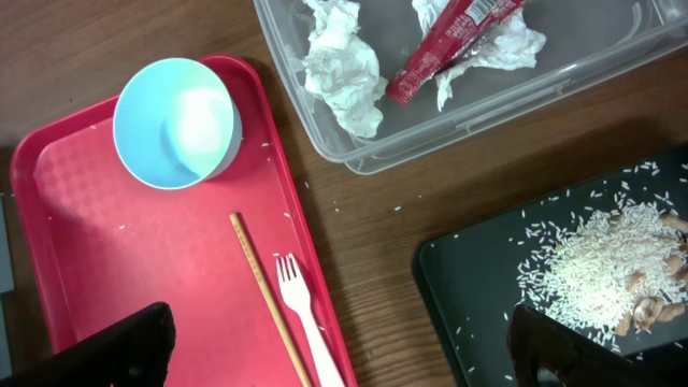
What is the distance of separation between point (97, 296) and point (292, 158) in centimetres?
25.8

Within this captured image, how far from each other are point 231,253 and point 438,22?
0.288 metres

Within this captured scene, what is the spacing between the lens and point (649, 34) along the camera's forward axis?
293 mm

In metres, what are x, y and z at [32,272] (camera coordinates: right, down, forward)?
(-0.340, 0.089, 0.381)

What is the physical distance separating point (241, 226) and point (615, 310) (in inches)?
13.49

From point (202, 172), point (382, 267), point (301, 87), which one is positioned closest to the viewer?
point (301, 87)

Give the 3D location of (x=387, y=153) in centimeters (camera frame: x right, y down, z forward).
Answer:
(4.3, -3.6, 32.4)

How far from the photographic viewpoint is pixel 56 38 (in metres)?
0.389

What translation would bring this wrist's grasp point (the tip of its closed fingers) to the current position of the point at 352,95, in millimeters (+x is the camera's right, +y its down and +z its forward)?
(10, -116, 196)

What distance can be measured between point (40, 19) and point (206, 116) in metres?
0.240

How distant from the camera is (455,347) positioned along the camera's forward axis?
313mm

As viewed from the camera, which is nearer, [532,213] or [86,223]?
[532,213]

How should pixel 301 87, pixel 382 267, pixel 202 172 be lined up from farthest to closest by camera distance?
pixel 202 172
pixel 382 267
pixel 301 87

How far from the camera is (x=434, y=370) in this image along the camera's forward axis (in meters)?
0.317

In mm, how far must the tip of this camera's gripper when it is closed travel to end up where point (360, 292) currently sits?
242

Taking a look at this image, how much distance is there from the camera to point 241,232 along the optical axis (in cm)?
34.5

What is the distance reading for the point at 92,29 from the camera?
0.383 metres

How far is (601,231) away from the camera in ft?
0.979

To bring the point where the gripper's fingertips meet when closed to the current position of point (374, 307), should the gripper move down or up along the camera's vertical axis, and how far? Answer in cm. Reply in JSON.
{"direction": "down", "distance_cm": 7.4}

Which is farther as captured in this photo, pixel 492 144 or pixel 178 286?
pixel 178 286

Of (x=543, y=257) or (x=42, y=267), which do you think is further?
(x=42, y=267)

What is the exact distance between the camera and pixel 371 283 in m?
0.328

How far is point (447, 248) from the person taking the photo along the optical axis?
31.7 centimetres

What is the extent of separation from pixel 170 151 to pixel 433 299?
0.298 meters

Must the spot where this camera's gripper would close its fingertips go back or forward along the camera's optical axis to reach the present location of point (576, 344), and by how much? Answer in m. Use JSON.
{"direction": "back", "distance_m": 0.025}

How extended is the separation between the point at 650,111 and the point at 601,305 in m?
0.174

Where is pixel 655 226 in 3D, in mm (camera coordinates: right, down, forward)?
(266, 29, 292)
